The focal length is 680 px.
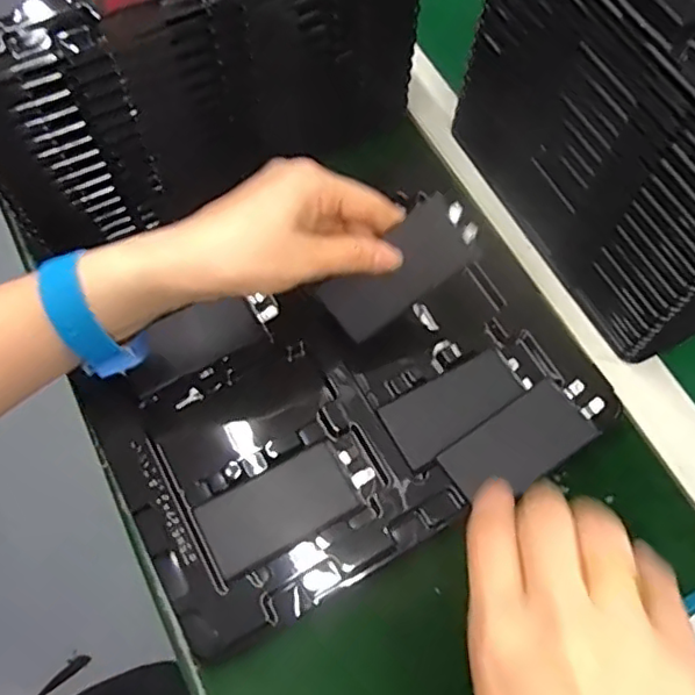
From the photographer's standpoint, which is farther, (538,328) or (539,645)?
(538,328)

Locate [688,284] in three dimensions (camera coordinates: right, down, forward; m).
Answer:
(0.182, -0.034, 0.363)

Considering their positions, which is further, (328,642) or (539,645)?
(328,642)

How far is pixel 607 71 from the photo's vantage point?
34.8cm

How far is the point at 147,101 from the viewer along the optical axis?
383mm

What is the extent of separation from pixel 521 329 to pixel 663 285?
0.271ft

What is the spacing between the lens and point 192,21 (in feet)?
1.158

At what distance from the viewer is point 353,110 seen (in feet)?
1.556

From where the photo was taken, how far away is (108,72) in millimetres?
357

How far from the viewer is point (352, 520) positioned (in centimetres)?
37.3

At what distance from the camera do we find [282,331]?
0.423m

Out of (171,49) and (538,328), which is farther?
(538,328)

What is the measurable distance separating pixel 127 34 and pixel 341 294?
0.174m

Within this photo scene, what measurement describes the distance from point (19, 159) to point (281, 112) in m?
0.163

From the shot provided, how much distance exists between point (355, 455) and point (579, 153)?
0.707 feet

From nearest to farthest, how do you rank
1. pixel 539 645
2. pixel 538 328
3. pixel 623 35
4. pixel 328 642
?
pixel 539 645, pixel 623 35, pixel 328 642, pixel 538 328

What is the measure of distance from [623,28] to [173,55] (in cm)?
22.8

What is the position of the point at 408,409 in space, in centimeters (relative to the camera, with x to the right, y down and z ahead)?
(3.6, 3.7, 39.9)

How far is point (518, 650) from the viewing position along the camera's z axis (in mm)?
203

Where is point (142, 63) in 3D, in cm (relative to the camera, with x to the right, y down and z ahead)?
(-10.9, -15.0, 36.0)

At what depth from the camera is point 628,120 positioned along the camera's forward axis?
34.7 centimetres

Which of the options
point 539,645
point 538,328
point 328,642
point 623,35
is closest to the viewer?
point 539,645

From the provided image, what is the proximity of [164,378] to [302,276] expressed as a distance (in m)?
0.120
